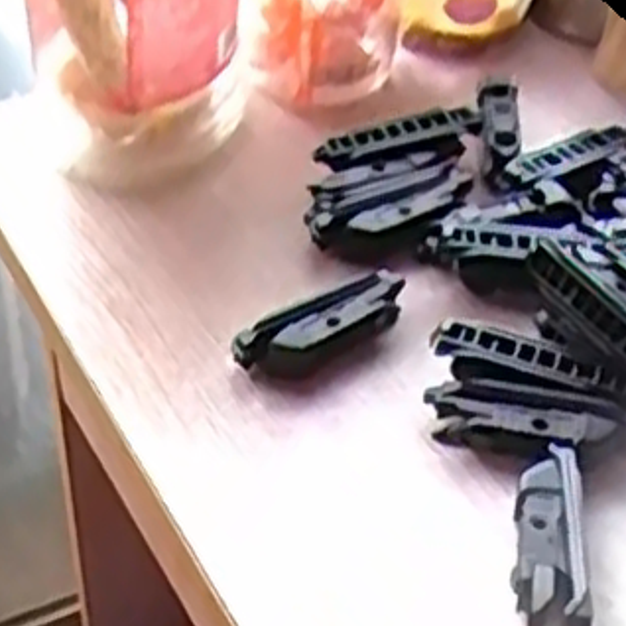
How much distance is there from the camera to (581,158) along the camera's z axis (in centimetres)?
57.2

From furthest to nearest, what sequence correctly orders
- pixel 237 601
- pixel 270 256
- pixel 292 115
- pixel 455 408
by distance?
pixel 292 115 → pixel 270 256 → pixel 455 408 → pixel 237 601

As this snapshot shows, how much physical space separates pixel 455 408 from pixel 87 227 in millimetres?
193

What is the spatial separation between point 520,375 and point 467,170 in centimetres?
12.6

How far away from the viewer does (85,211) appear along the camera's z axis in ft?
1.82

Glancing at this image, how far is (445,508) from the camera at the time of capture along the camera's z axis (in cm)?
44.6

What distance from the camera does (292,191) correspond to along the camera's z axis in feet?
1.94

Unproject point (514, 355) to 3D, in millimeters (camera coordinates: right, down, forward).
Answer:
(78, 17, 478)

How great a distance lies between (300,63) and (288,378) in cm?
19.1

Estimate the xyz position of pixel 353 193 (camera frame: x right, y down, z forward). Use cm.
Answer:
(1.7, -5.2, 54.6)

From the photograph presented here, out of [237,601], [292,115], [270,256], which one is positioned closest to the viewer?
[237,601]

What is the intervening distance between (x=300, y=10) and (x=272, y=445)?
0.23 meters

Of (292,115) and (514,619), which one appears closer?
(514,619)

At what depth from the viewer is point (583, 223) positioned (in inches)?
21.83

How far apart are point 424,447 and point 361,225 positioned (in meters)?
0.11

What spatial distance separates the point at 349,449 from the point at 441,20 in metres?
0.29

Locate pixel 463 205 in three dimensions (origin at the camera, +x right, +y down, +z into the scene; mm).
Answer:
(66, -47, 549)

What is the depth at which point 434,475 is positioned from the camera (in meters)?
0.46

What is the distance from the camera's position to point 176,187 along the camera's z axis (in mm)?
582

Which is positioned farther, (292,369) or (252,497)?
(292,369)

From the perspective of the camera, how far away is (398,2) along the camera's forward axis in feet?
2.08

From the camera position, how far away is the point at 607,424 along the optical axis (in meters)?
0.46

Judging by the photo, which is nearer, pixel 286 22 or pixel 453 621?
pixel 453 621
